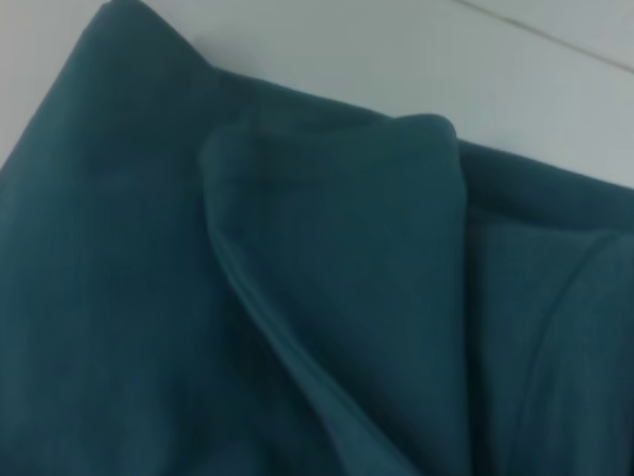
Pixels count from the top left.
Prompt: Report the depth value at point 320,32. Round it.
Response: 36 cm.

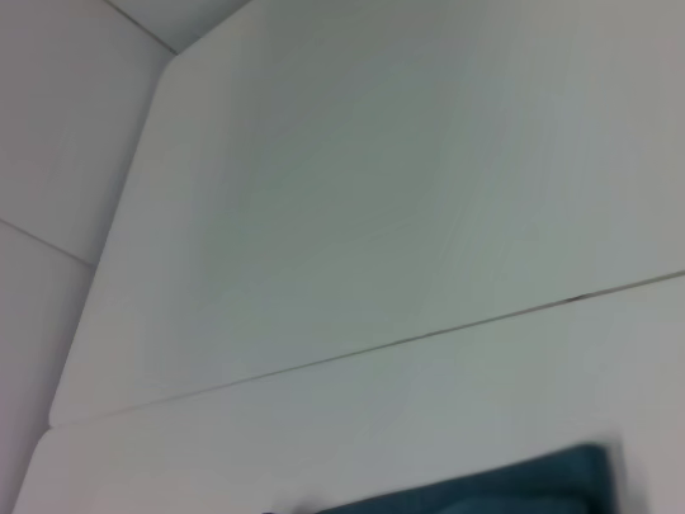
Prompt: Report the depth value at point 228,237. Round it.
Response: 81 cm.

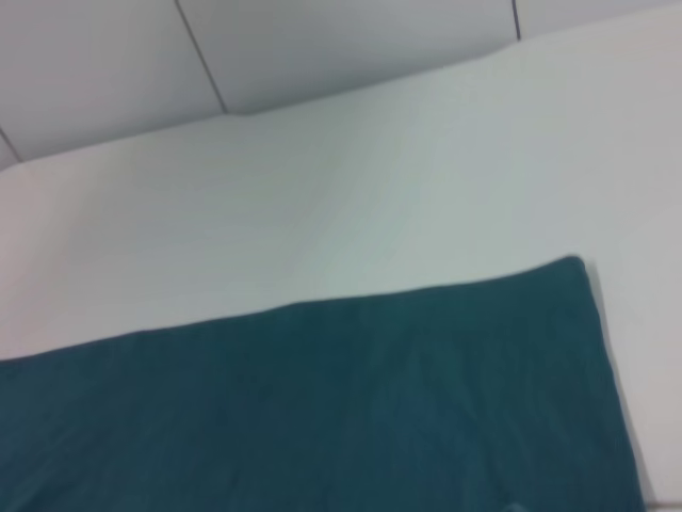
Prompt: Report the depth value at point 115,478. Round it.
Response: 42 cm.

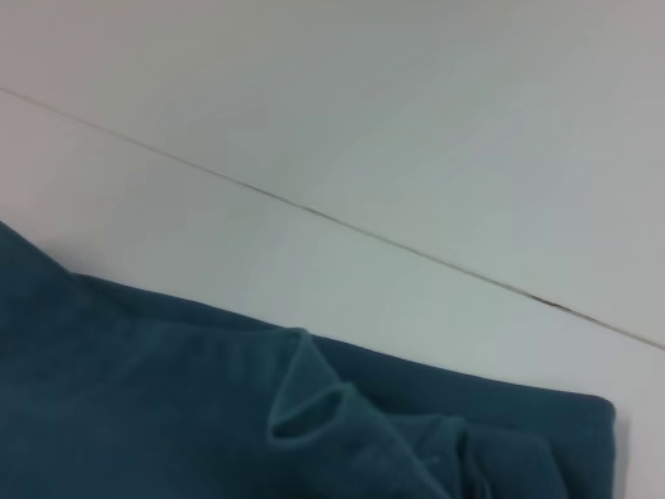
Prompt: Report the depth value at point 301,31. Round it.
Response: 45 cm.

